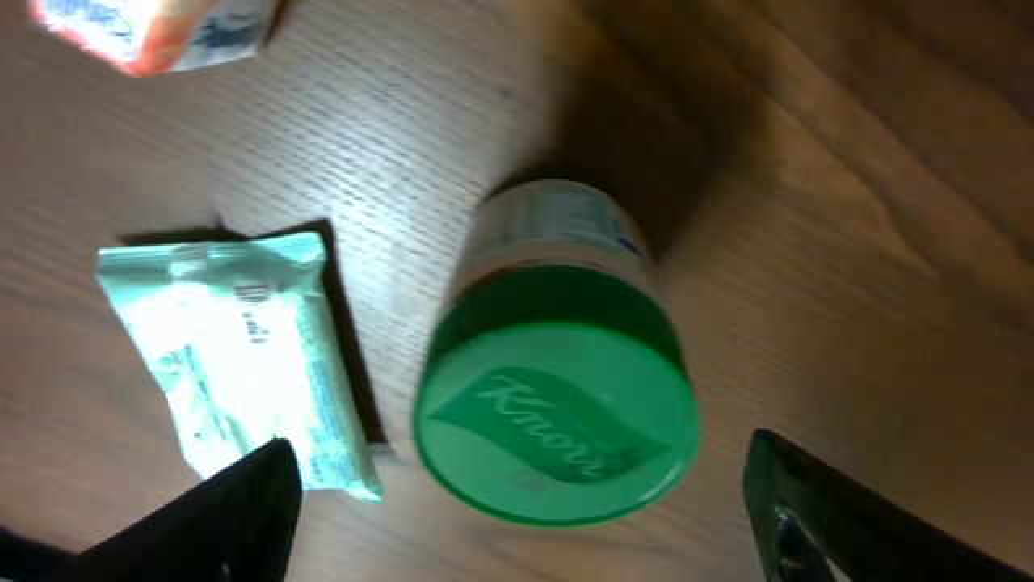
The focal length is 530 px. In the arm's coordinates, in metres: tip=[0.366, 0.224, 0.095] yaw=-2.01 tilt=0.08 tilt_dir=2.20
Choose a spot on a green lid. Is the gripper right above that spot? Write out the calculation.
Green lid: pixel (558, 422)
Going straight down, the gripper lands at: (516, 400)
Gap right in the image: about 0.010 m
Gap up in the image: about -0.006 m
Image right, in the arm's axes = (cos(yaw), sin(yaw)) = (cos(-2.01), sin(-2.01)) = (-0.425, -0.905)
Image up, in the arm's axes = (-sin(yaw), cos(yaw)) = (0.905, -0.425)
Move = gap right * image right + gap up * image up = 0.010 * (-0.425, -0.905) + (-0.006) * (0.905, -0.425) = (-0.010, -0.007) m
Goal = tip + move = (0.366, 0.224) + (-0.010, -0.007) = (0.356, 0.217) m
Distance to move = sqrt((-0.010)^2 + (-0.007)^2) = 0.012 m
Lined up (within 0.02 m)? 0.012 < 0.02, so yes
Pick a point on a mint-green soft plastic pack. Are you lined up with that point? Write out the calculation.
Mint-green soft plastic pack: pixel (220, 306)
Going straight down, the gripper lands at: (516, 400)
Gap right in the image: about -0.109 m
Gap up in the image: about -0.021 m (measured parallel to the ground, though from here the point appears above the landing spot)
Image right, in the arm's axes = (cos(yaw), sin(yaw)) = (cos(-2.01), sin(-2.01)) = (-0.425, -0.905)
Image up, in the arm's axes = (-sin(yaw), cos(yaw)) = (0.905, -0.425)
Move = gap right * image right + gap up * image up = -0.109 * (-0.425, -0.905) + (-0.021) * (0.905, -0.425) = (0.027, 0.108) m
Goal = tip + move = (0.366, 0.224) + (0.027, 0.108) = (0.393, 0.332) m
Distance to move = sqrt(0.027^2 + 0.108^2) = 0.111 m
Lined up (within 0.02 m)? 0.111 >= 0.02, so no
